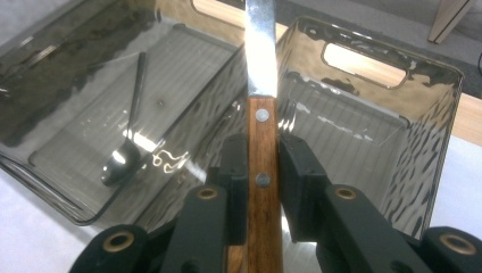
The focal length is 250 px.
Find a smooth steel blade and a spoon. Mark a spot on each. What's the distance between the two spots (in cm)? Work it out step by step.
Smooth steel blade: at (259, 36), depth ~ 10.2 cm
Spoon: at (124, 158), depth ~ 24.8 cm
Difference in the image plane ~ 14.0 cm
Depth difference = 24.8 - 10.2 = 14.6 cm
Distance = sqrt(difference in the image plane**2 + depth difference**2) = sqrt(14.0**2 + 14.6**2) = 20.2 cm
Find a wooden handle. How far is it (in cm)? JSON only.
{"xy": [263, 253], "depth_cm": 7.9}
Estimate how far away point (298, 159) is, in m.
0.077
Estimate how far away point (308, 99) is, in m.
0.292
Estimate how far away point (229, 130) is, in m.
0.216
